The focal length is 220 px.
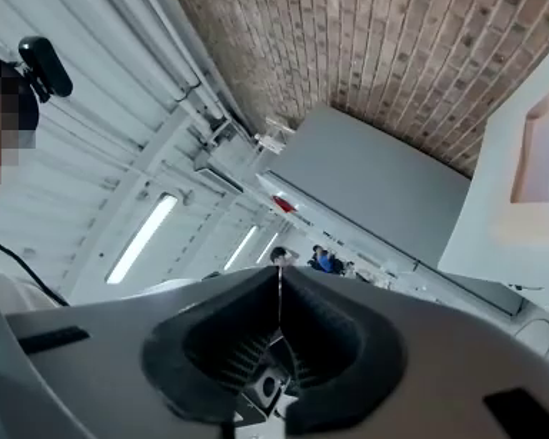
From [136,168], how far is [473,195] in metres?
2.388

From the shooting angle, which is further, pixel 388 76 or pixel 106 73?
pixel 106 73

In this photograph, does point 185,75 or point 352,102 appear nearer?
point 352,102

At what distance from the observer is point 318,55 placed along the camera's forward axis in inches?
31.73

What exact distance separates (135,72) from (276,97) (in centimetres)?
119.7

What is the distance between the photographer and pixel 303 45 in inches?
31.17

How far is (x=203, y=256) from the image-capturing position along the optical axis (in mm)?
4438

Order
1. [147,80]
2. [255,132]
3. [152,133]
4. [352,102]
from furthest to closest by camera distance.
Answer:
[255,132] > [152,133] > [147,80] > [352,102]

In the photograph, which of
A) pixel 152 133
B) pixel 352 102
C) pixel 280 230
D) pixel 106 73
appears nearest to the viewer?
pixel 352 102

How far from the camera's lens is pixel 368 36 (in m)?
0.568

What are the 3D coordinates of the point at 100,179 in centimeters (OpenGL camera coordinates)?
(-163.2, 29.2, -172.4)

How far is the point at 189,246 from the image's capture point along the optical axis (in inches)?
153.74

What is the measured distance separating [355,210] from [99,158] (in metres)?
2.048

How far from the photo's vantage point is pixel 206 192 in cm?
328.8

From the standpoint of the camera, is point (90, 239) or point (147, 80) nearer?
point (147, 80)

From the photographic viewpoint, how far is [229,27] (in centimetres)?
93.1

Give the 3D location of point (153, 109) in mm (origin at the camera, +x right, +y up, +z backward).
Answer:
(-1151, 970, -1702)

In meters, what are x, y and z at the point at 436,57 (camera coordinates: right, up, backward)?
(0.553, 0.509, -0.484)

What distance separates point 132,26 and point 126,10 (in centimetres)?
10.5

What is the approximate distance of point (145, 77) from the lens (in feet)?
4.651

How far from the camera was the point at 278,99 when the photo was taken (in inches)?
56.93

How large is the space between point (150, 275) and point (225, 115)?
2.977 metres

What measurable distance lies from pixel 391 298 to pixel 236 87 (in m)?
2.011
